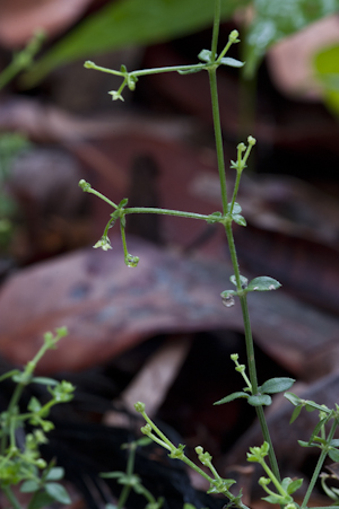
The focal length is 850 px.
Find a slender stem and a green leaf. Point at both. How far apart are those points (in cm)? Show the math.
Slender stem: at (250, 351), depth ≈ 17.7 cm
Green leaf: at (276, 385), depth ≈ 17.8 cm
Offset in the image plane ≈ 0.9 cm
Depth offset = 17.8 - 17.7 = 0.1 cm
Distance = sqrt(offset in the image plane^2 + depth offset^2) = sqrt(0.9^2 + 0.1^2) = 0.9 cm
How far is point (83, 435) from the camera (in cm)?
25.0
